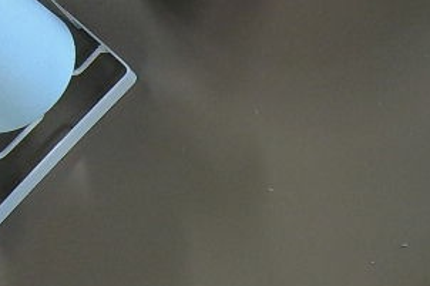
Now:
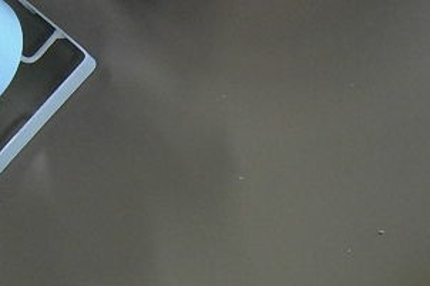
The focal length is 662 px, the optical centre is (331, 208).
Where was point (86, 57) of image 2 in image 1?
[127, 72]
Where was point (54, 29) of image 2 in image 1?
[99, 44]
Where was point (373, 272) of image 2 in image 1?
[396, 283]
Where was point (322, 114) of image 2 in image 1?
[350, 131]
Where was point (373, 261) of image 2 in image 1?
[396, 272]
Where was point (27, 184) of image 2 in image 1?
[68, 190]
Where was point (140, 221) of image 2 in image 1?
[174, 228]
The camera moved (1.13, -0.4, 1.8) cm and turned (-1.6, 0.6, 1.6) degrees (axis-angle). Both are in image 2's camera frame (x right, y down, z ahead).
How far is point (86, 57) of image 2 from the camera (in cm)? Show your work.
Match in image 1: (127, 72)
Lens distortion: small
Corrected for the turn = (127, 72) rotated by (1.6, -0.6, -1.6) degrees = (114, 58)
Shift in x = 114 - 86 = 28 px
Pixels from centre = 114 - 331 = -217 px
Depth = (focal length · move right - pixels from centre · move ahead) / shift = (662 · 1.13 - (-217) · 1.8) / 28 = (748.06 - (-390.6)) / 28 = 1138.66 / 28 = 40.7 cm
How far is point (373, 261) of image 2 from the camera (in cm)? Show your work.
Match in image 1: (396, 272)
Lens distortion: small
Corrected for the turn = (396, 272) rotated by (1.6, -0.6, -1.6) degrees = (390, 252)
Shift in x = 390 - 373 = 17 px
Pixels from centre = 390 - 331 = 59 px
Depth = (focal length · move right - pixels from centre · move ahead) / shift = (662 · 1.13 - 59 · 1.8) / 17 = (748.06 - 106.2) / 17 = 641.86 / 17 = 37.8 cm
